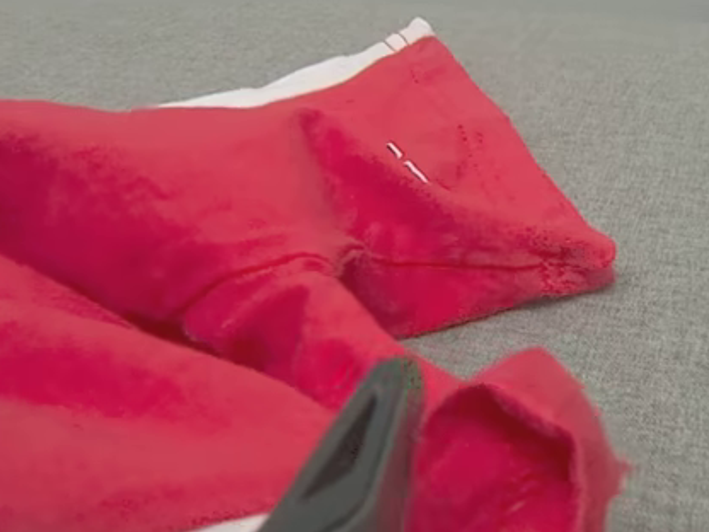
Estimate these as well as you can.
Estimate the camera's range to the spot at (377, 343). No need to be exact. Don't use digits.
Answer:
Seventeen centimetres
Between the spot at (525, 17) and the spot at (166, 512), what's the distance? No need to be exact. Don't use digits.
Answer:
Twenty-seven centimetres
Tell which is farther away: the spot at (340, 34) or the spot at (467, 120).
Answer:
The spot at (340, 34)
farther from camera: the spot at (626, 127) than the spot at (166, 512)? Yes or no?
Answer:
Yes
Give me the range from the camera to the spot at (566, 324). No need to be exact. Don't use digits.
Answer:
Twenty centimetres
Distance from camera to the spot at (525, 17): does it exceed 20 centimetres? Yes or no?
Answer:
Yes
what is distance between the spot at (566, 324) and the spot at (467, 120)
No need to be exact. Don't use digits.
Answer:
Eight centimetres
